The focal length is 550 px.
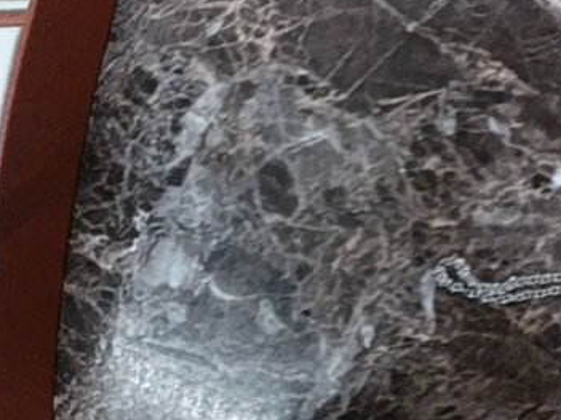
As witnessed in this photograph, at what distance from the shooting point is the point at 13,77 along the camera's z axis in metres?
0.098

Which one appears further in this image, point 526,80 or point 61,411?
point 61,411

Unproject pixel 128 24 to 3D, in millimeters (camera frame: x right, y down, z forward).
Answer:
(-35, -42, 117)

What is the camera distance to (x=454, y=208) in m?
0.092

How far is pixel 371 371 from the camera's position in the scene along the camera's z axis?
9.6 centimetres

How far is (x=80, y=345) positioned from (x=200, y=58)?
7.0 centimetres

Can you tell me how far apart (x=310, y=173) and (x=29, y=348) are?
0.245ft

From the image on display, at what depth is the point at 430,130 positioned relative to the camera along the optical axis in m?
0.093

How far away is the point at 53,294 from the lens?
11.8 cm

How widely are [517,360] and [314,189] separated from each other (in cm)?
4.8

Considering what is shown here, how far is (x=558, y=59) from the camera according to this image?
0.085 metres

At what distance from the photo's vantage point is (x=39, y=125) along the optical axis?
106mm

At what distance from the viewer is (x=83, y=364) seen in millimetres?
120

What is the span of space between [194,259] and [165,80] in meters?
0.038

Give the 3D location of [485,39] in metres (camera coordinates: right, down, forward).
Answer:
(0.036, -0.031, 0.090)

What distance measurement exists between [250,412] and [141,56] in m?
0.079

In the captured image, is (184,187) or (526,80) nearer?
(526,80)

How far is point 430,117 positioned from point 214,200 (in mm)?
44

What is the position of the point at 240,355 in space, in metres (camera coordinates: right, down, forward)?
(-0.008, 0.029, 0.106)

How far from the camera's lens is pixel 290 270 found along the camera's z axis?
4.02 inches
